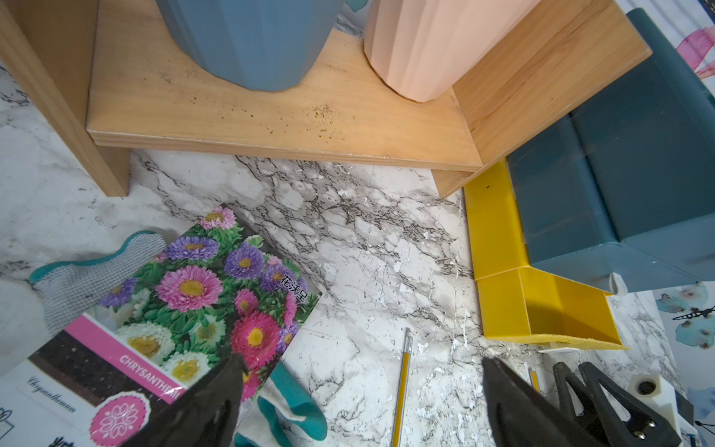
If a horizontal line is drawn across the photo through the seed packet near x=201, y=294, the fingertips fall below it.
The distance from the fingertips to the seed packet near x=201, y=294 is 0.14 metres.
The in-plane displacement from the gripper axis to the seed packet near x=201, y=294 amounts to 0.11 metres to the left and 0.03 metres down.
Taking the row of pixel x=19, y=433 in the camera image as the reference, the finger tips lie above it.
